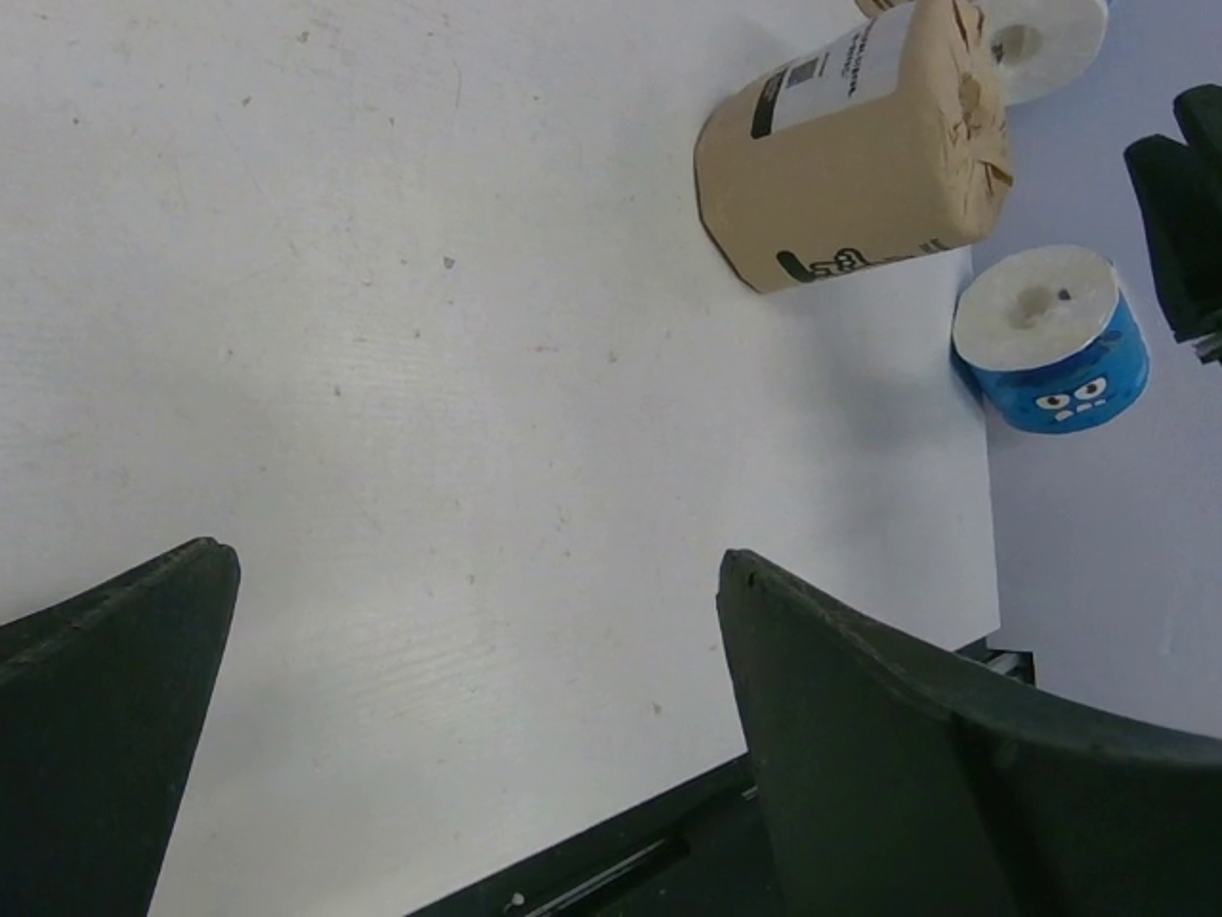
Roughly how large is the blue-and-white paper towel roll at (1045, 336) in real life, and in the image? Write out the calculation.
Physical size: about 14.2 cm
Edge pixels: (1014, 255), (1082, 429)
Size in pixels = sqrt((1082 - 1014)^2 + (429 - 255)^2) = 187 px
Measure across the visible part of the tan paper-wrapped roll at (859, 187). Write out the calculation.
Physical size: about 10.0 cm
Edge pixels: (825, 48), (879, 265)
Size in pixels = sqrt((879 - 825)^2 + (265 - 48)^2) = 224 px
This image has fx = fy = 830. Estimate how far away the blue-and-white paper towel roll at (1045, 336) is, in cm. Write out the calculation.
Depth = focal length * physical size / size in pixels = 830 * 14.2 / 187 = 63.0 cm
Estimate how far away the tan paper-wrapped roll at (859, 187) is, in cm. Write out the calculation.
Depth = focal length * physical size / size in pixels = 830 * 10.0 / 224 = 37.1 cm
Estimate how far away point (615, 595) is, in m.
0.35
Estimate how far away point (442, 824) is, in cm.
28.0
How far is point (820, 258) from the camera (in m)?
0.40
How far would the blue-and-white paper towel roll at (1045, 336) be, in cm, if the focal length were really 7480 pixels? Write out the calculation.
Depth = focal length * physical size / size in pixels = 7480 * 14.2 / 187 = 568.0 cm
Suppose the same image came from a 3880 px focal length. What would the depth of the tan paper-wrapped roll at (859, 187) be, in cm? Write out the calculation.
Depth = focal length * physical size / size in pixels = 3880 * 10.0 / 224 = 173.2 cm
